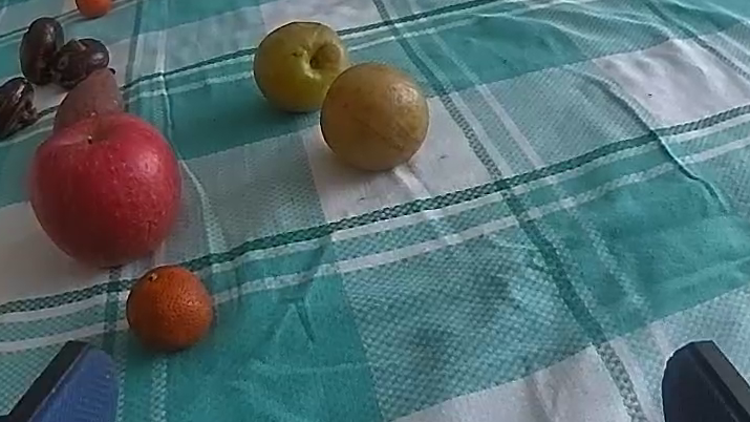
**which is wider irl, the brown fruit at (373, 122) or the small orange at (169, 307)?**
the brown fruit

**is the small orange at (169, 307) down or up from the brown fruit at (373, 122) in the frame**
down

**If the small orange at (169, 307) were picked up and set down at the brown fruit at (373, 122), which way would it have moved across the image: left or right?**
right

